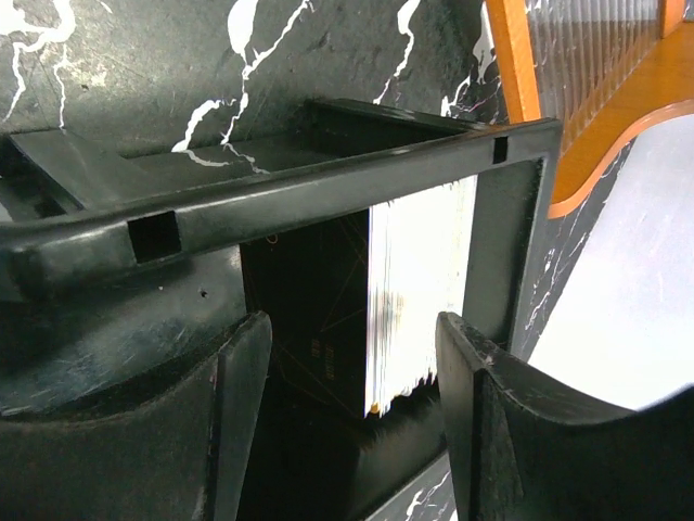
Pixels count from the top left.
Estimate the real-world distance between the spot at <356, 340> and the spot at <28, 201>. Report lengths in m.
0.092 metres
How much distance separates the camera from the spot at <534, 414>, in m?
0.063 metres
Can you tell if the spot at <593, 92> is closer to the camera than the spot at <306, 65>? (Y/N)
N
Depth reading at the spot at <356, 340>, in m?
0.148 metres
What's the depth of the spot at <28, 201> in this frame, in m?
0.108 metres
